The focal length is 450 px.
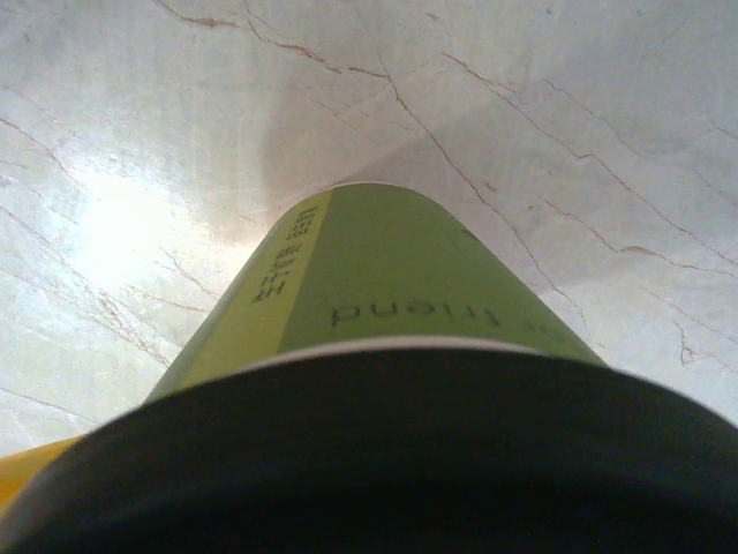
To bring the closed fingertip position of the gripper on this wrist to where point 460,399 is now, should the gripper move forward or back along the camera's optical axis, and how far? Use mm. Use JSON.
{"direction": "back", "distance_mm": 52}

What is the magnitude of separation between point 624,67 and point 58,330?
188 millimetres

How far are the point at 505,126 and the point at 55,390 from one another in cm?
17.4

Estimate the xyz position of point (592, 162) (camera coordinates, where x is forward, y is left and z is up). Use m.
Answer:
(0.129, -0.066, 0.033)

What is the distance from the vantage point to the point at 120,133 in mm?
121

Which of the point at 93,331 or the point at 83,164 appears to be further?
the point at 93,331

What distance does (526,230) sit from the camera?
0.455 feet

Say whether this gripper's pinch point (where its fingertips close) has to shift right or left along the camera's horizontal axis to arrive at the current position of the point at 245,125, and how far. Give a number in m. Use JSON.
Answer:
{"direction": "left", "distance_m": 0.033}

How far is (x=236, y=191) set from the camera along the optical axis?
0.426ft

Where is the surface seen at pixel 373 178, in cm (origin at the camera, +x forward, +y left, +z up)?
(12.9, -0.3, 2.9)

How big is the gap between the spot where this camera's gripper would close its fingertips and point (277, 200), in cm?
7.4

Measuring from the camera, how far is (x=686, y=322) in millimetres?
157

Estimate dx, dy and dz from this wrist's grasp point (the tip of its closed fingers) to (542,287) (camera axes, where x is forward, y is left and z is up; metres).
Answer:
(0.055, -0.057, 0.032)

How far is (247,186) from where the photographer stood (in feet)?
0.424

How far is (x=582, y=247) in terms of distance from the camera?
142 mm

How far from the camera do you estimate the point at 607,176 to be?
5.18 inches

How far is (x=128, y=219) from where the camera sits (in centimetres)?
13.3

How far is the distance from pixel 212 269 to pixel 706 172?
0.151 m

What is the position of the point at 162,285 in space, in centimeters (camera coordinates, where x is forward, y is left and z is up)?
(14.3, 6.4, -0.2)

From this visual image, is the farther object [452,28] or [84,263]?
[84,263]

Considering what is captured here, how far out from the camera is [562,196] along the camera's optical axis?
13.4 centimetres

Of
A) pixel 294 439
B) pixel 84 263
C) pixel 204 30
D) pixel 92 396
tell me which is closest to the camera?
pixel 294 439

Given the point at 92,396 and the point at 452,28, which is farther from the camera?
the point at 92,396

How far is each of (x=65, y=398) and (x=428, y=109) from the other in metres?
0.159

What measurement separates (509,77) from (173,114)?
0.293 feet

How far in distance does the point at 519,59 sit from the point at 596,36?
2.0 cm

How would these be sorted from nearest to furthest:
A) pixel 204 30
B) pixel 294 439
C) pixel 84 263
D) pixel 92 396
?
1. pixel 294 439
2. pixel 204 30
3. pixel 84 263
4. pixel 92 396
